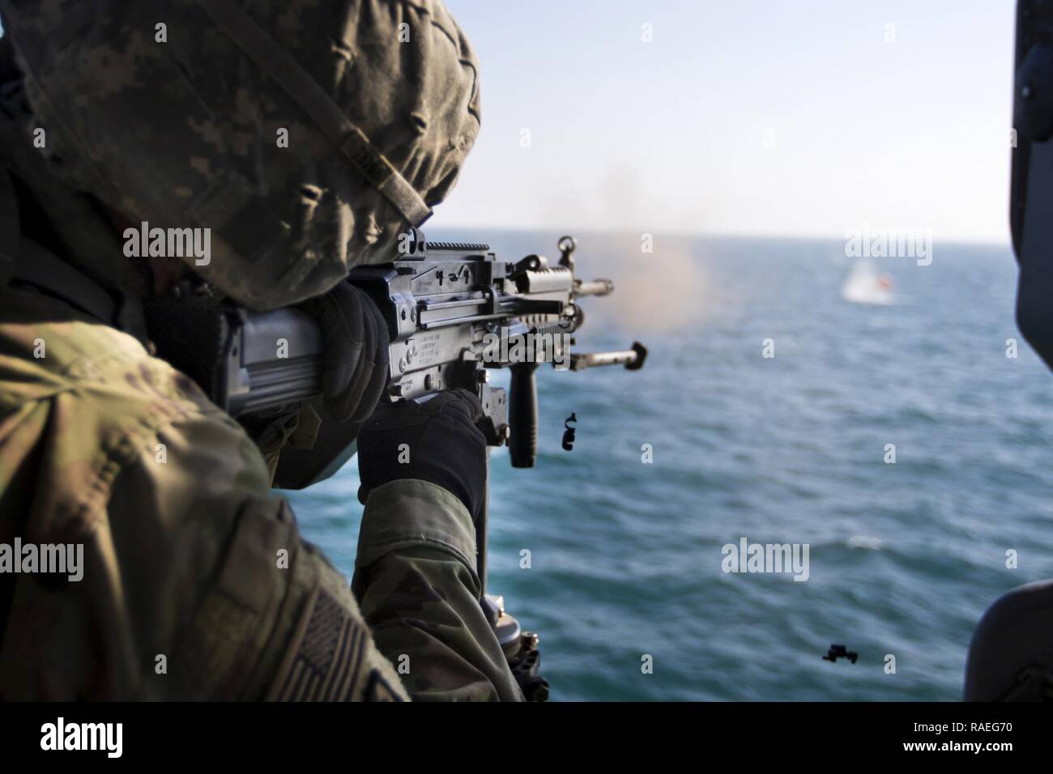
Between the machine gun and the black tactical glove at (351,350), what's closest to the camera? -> The black tactical glove sits closer.
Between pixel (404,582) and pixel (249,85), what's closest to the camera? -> Pixel (249,85) sits closer.
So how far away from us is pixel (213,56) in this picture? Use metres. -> Close to 0.920 m.
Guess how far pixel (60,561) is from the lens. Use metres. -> It's 0.841 m away.
